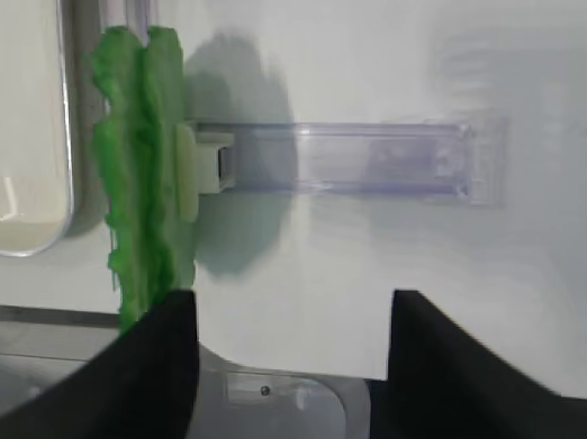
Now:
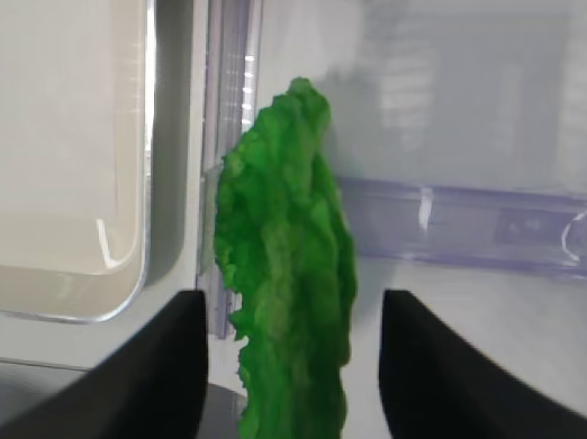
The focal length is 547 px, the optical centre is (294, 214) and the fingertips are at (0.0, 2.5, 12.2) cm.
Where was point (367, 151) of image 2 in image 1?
[253, 98]
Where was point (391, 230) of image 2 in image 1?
[282, 167]
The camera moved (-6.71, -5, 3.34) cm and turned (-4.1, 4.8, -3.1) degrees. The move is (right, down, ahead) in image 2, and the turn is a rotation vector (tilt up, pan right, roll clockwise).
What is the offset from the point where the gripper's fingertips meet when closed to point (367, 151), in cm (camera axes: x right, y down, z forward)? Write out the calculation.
Match in image 1: (253, 98)
Lens distortion: small
Corrected for the turn = (253, 98) rotated by (4.1, -4.8, 3.1) degrees = (213, 52)
Disparity in x = 213 − 367 = -154 px
Pixels from centre = 213 − 294 = -81 px
Depth = (focal length × move right − pixels from centre × move ahead) / disparity = (547 × (-6.71) − (-81) × 3.34) / (-154) = (-3670.37 − (-270.54)) / (-154) = -3399.83 / (-154) = 22.1 cm
Right of the camera = (x − centre x) × depth / focal length = (367 − 294) × 22.1 / 547 = 2.9 cm
Down from the camera = (y − centre y) × depth / focal length = (151 − 214) × 22.1 / 547 = -2.5 cm
From the fingertips = (right, down, depth) − fingertips = (2.9, -2.5, 22.1) − (0.0, 2.5, 12.2) = (2.9, -5.0, 9.9) cm
Between the fingers? no
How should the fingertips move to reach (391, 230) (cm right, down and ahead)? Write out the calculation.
Match in image 1: (282, 167)
Lens distortion: small
Corrected for the turn = (282, 167) rotated by (4.1, -4.8, 3.1) degrees = (239, 125)
Disparity in x = 239 − 391 = -152 px
Pixels from centre = 239 − 294 = -55 px
Depth = (focal length × move right − pixels from centre × move ahead) / disparity = (547 × (-6.71) − (-55) × 3.34) / (-152) = (-3670.37 − (-183.7)) / (-152) = -3486.67 / (-152) = 22.9 cm
Right of the camera = (x − centre x) × depth / focal length = (391 − 294) × 22.9 / 547 = 4.1 cm
Down from the camera = (y − centre y) × depth / focal length = (230 − 214) × 22.9 / 547 = 0.7 cm
From the fingertips = (right, down, depth) − fingertips = (4.1, 0.7, 22.9) − (0.0, 2.5, 12.2) = (4.1, -1.8, 10.7) cm
Between the fingers? no
